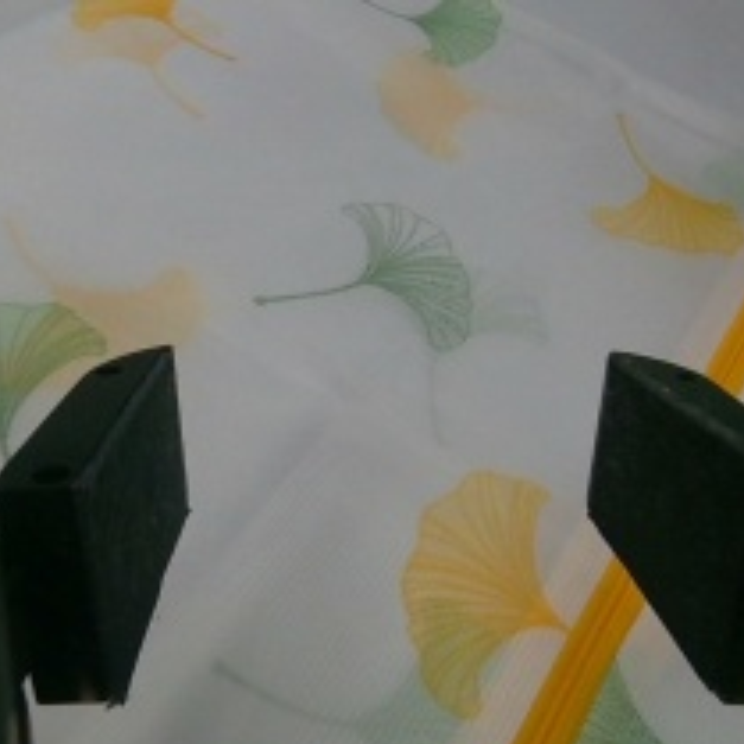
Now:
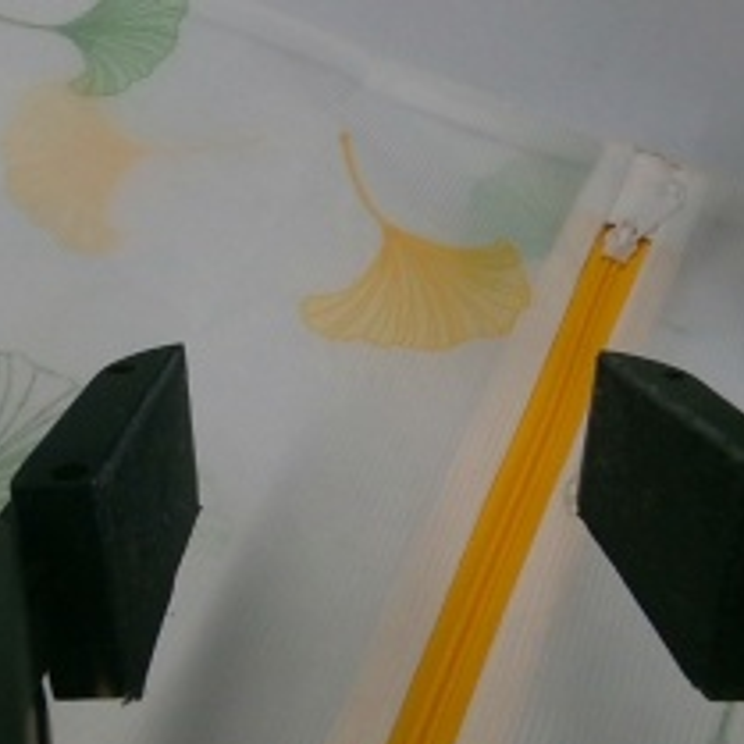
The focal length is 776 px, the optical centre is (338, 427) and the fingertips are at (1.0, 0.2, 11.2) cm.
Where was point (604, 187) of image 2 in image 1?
out of view
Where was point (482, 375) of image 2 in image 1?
[714, 277]
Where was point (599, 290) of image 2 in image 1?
out of view
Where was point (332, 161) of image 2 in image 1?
[611, 129]
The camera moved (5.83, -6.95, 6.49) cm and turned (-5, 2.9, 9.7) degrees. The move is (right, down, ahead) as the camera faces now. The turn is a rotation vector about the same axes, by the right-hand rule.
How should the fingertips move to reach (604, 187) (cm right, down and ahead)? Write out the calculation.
In image 1: out of view, so can't triangulate
Depth by eye ≈ 19.1 cm
Right of the camera = (x - centre x) · depth / focal length = (604 - 338) · 19.1 / 776 = 6.5 cm
Down from the camera = (y - centre y) · depth / focal length = (187 - 427) · 19.1 / 776 = -5.9 cm
From the fingertips = (right, down, depth) - fingertips = (6.5, -5.9, 19.1) - (1.0, 0.2, 11.2) = (5.5, -6.1, 7.9) cm
Is that point where the fingertips would close? no
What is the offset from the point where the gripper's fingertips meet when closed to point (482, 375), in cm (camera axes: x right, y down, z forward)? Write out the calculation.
In image 1: (714, 277)
Lens distortion: small
Without the rotation = (714, 277) rotated by (5, -2.9, -9.7) degrees = (639, 151)
Parallax in y = 151 - 375 = -224 px
Pixels from centre = 151 - 427 = -276 px
Depth = (focal length · move down - pixels from centre · move ahead) / parallax = (776 · (-6.95) - (-276) · 6.49) / (-224) = (-5393.2 - (-1791.24)) / (-224) = -3601.96 / (-224) = 16.1 cm
Right of the camera = (x - centre x) · depth / focal length = (482 - 338) · 16.1 / 776 = 3.0 cm
Down from the camera = (y - centre y) · depth / focal length = (375 - 427) · 16.1 / 776 = -1.1 cm
From the fingertips = (right, down, depth) - fingertips = (3.0, -1.1, 16.1) - (1.0, 0.2, 11.2) = (2.0, -1.3, 4.9) cm
Is that point where the fingertips would close? no
